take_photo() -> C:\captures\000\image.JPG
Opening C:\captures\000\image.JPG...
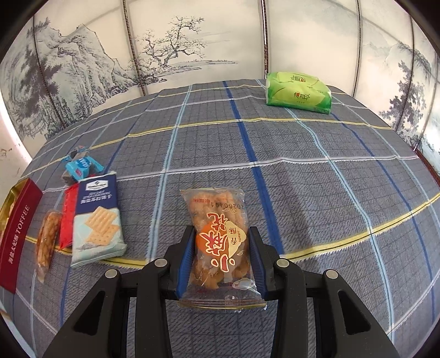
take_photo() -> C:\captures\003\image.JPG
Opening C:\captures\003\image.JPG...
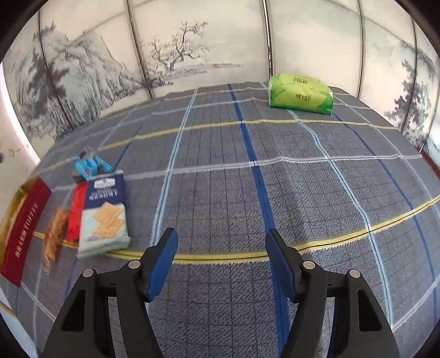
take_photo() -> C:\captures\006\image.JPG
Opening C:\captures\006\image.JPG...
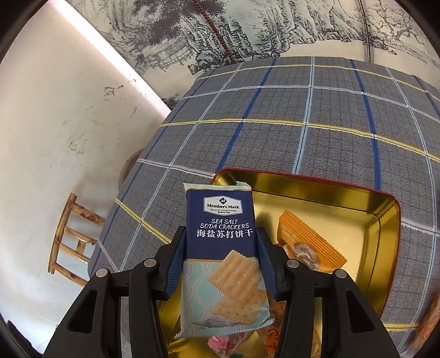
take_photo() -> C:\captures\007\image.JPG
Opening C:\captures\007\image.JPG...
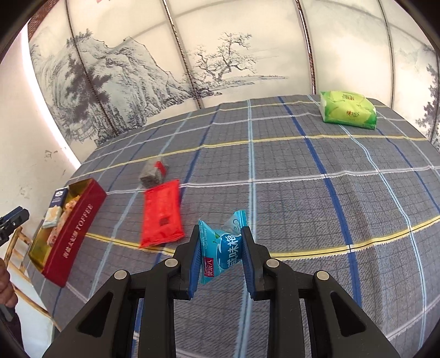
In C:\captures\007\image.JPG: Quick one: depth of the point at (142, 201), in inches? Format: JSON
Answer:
{"result_in": 10.3}
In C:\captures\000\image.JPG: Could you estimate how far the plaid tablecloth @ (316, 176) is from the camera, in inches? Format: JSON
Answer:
{"result_in": 6.6}
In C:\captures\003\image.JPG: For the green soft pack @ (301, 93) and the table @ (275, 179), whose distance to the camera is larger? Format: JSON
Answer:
{"result": "green soft pack"}
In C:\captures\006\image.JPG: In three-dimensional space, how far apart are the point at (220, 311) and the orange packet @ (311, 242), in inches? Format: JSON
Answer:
{"result_in": 3.2}
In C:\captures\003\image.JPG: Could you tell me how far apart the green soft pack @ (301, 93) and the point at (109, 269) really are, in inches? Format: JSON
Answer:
{"result_in": 15.4}
